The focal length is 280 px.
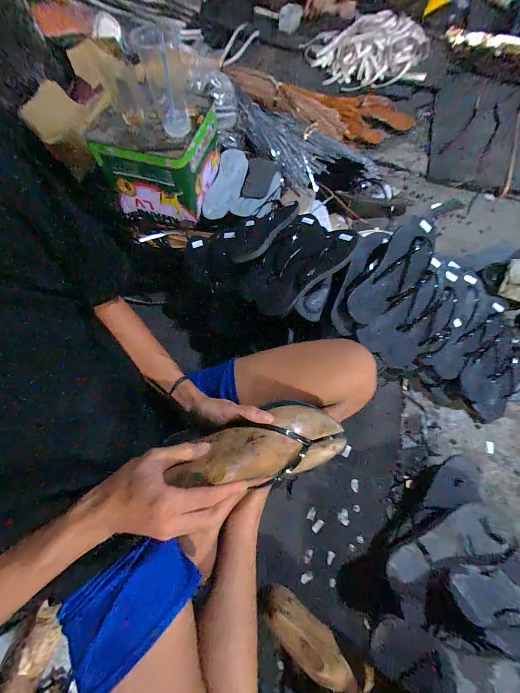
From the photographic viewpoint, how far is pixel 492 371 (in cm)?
62.7

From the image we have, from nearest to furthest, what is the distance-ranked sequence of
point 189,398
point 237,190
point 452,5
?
point 189,398 < point 237,190 < point 452,5

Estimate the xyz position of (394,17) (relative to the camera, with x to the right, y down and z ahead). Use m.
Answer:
(0.519, -1.271, 1.073)

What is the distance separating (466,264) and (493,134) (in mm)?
585

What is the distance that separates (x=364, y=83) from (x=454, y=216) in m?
0.677

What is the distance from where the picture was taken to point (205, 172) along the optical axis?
722mm

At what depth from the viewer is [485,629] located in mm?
396

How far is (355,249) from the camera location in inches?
21.03

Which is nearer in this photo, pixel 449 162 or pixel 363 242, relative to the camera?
pixel 363 242

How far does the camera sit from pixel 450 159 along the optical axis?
1.043m

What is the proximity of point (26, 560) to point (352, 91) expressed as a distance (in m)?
1.571

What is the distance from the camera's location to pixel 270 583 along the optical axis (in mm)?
478

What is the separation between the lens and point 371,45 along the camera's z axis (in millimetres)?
1007

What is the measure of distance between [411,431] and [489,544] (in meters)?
0.210

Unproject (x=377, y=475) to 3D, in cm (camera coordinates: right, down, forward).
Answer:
(24.0, 26.3, 56.6)

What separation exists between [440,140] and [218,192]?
37.32 inches

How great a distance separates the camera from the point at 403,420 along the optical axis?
61.7 cm

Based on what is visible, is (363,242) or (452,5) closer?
(363,242)

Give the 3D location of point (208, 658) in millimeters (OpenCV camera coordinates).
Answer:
(-67, 406, 362)

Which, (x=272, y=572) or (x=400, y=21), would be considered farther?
(x=400, y=21)

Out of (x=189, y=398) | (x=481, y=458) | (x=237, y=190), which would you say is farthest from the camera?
(x=237, y=190)

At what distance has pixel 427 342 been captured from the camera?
0.553 meters

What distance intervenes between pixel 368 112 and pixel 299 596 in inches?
54.71
